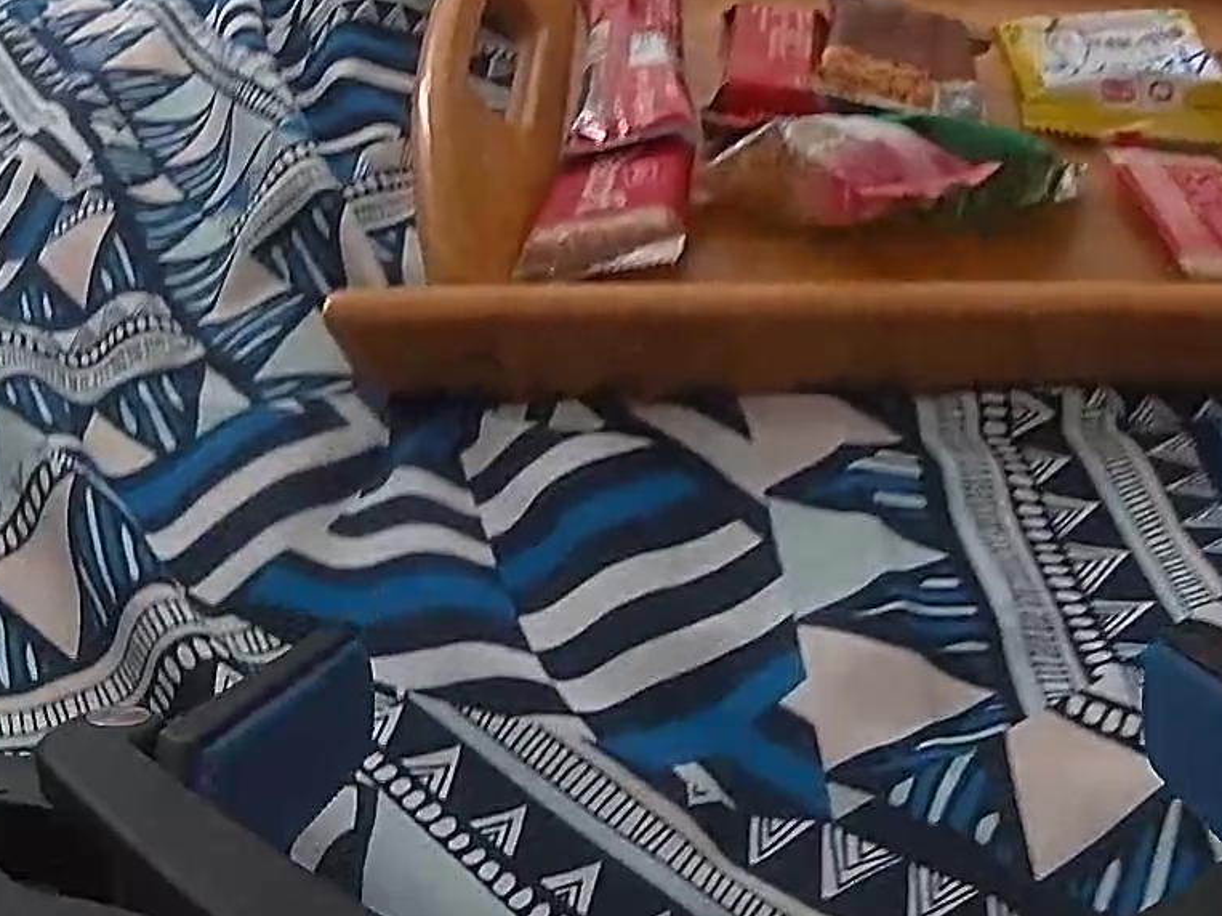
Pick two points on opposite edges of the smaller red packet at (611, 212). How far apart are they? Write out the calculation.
Real span ≈ 3.5 cm
Edge pixels: (533, 223), (685, 202)
Span in the image = sqrt((685 - 533)^2 + (223 - 202)^2) = 153 px
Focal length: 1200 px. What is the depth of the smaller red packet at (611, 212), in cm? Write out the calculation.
Depth = focal length * real span / span in the image = 1200 * 3.5 / 153 = 27.5 cm
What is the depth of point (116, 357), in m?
0.239
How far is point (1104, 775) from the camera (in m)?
0.180
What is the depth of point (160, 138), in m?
0.324
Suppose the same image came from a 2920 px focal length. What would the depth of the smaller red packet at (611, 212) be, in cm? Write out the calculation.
Depth = focal length * real span / span in the image = 2920 * 3.5 / 153 = 66.8 cm
